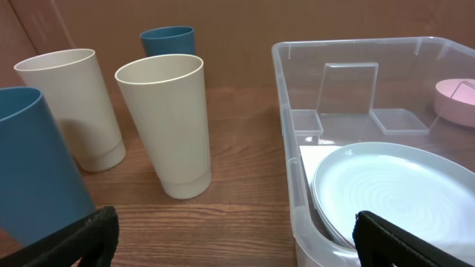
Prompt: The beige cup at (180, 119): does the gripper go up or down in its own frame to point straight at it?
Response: down

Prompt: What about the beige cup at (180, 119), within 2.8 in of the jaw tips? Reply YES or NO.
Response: NO

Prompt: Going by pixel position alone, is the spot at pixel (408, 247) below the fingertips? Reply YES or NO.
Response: YES

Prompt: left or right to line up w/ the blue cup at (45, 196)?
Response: left

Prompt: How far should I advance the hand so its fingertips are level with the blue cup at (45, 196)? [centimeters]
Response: roughly 10.0 cm

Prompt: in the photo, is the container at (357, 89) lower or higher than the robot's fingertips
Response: higher

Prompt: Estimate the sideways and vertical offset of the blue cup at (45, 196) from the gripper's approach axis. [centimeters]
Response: 17.7 cm to the left, 7.6 cm down

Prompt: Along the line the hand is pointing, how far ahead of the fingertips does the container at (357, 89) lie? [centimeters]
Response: roughly 35.5 cm

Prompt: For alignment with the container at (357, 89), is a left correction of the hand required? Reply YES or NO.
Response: NO

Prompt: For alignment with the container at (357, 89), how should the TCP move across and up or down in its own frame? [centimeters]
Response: 21.5 cm to the right, 4.6 cm down

